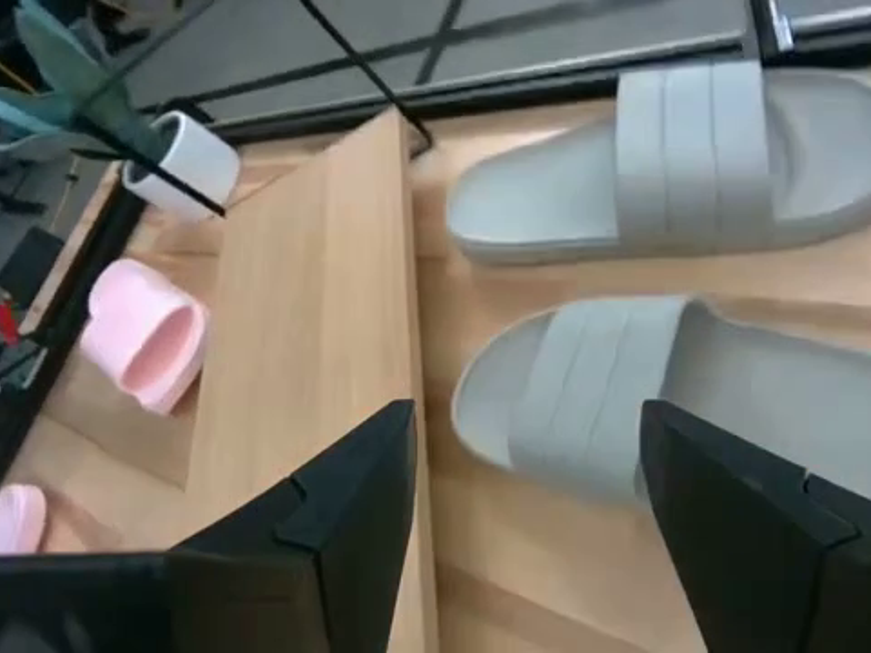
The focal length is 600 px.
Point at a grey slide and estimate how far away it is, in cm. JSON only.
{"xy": [746, 160], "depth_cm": 27.5}
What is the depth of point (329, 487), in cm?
7.0
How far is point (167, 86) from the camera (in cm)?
344.2
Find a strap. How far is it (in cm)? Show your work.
Position in the image: (608, 341)
Edges: (568, 486), (613, 299)
Apparent span = √((613 − 568)² + (486 − 299)²) = 192 px
True span ≈ 8.9 cm
Depth = focal length × true span / apparent span = 600 × 8.9 / 192 = 27.8 cm
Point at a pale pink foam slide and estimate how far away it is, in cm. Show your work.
Position in the image: (146, 332)
Edges: (109, 376), (177, 288)
Apparent span = √((177 − 109)² + (376 − 288)²) = 111 px
True span ≈ 9.5 cm
Depth = focal length × true span / apparent span = 600 × 9.5 / 111 = 51.4 cm
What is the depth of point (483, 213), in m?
0.389
